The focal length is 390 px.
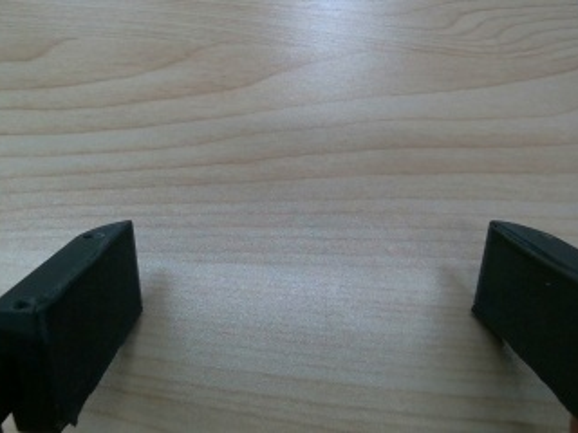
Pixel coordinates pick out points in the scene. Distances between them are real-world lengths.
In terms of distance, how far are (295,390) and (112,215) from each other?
6.8cm

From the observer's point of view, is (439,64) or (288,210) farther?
(439,64)

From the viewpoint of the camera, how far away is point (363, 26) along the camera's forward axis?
15.0cm

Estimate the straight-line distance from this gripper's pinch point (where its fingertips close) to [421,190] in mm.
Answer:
37

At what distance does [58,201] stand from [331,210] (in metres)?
0.079

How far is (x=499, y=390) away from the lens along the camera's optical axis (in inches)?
3.60

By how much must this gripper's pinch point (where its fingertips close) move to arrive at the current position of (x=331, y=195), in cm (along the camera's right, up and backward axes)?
(0.7, 1.2, -0.2)

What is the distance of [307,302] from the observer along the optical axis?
10.0 cm

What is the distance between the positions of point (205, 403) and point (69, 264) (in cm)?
4.4

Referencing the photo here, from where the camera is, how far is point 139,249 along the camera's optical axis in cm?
10.6

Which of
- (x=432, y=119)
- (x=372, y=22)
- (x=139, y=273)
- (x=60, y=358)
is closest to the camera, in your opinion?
(x=60, y=358)

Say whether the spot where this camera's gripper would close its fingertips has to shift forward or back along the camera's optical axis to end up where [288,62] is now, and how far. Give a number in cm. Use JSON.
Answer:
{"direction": "forward", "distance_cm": 2.7}

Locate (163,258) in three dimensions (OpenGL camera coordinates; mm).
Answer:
(-34, -11, -104)

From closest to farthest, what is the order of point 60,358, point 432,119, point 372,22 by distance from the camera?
1. point 60,358
2. point 432,119
3. point 372,22

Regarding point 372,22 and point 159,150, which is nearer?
point 159,150

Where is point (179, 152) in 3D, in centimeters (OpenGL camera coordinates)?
(-3.4, 2.0, -12.1)

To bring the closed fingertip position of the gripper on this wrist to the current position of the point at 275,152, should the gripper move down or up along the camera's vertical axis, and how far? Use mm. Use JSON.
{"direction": "up", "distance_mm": 26}

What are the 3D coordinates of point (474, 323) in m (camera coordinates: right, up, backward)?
(0.046, -0.027, -0.099)

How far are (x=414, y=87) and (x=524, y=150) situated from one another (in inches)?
1.58

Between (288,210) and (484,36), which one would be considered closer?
(288,210)

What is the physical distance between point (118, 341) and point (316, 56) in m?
0.114

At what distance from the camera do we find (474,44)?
0.479 feet

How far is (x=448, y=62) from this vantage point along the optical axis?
141 millimetres

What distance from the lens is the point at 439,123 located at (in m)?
0.128

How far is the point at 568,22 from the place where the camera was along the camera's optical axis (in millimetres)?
153

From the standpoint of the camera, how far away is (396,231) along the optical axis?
11.0 centimetres

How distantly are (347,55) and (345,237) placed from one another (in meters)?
0.073
